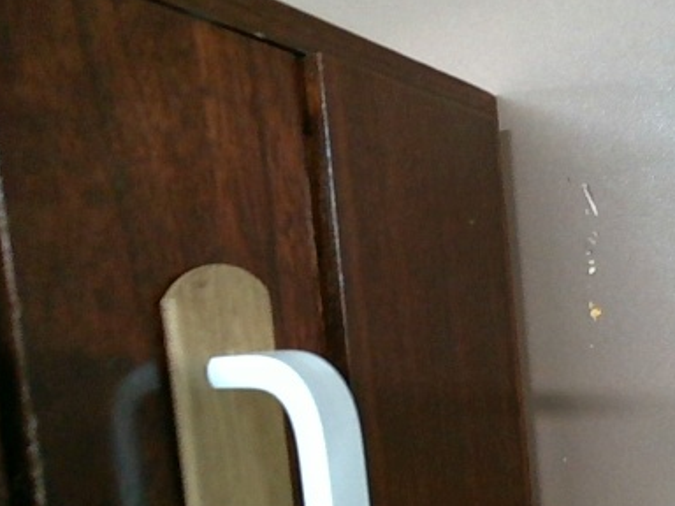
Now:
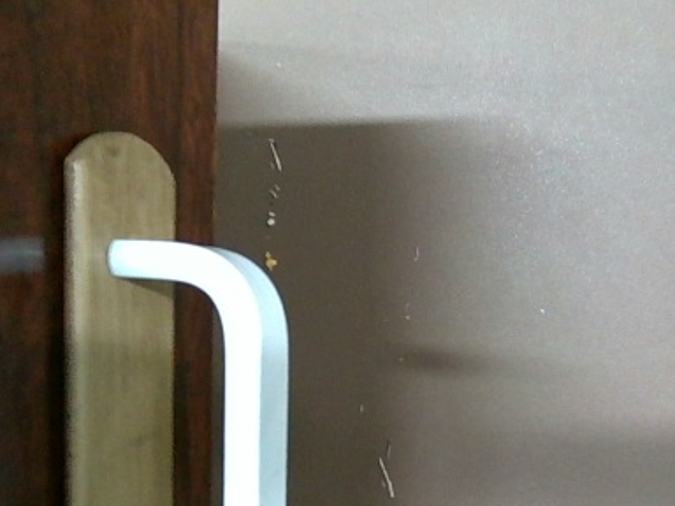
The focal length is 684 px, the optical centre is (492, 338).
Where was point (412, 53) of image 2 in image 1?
out of view
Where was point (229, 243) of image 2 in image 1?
[548, 296]
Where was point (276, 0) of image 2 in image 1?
[576, 40]
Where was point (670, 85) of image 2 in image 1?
out of view
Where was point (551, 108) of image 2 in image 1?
out of view
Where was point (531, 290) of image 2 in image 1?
out of view
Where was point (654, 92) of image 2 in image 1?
out of view
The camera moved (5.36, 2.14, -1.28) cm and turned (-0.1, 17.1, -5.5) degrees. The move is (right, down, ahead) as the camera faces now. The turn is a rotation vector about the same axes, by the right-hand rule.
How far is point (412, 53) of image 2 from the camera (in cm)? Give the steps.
Same point in image 1: out of view, so can't triangulate
Estimated depth: about 27.0 cm
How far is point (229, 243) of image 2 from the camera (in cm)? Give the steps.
Same point in image 1: (548, 296)
Lens distortion: small
With the camera's turn undone = (548, 296) rotated by (0.1, -17.1, 5.5) degrees = (346, 290)
Shift in x = 346 - 229 = 117 px
Pixels from centre = 346 - 492 = -146 px
Depth = (focal length * move right - pixels from centre * move ahead) / shift = (684 * 5.36 - (-146) * (-1.28)) / 117 = (3666.24 - 186.88) / 117 = 3479.36 / 117 = 29.7 cm
